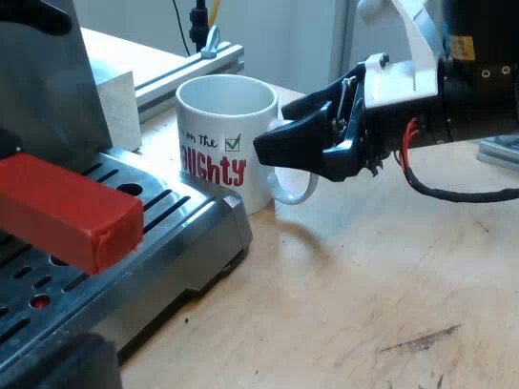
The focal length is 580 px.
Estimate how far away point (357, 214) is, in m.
0.512
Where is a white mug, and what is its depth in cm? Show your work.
Pixel: (225, 138)
Edges: (202, 76), (266, 204)
Size in pixels = √((266 − 202)² + (204 − 76)²) = 143 px
Physical size ≈ 11.9 cm
Distance = focal length × physical size / size in pixels = 580 × 11.9 / 143 = 48.3 cm
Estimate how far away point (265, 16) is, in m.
1.465
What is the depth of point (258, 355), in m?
0.374
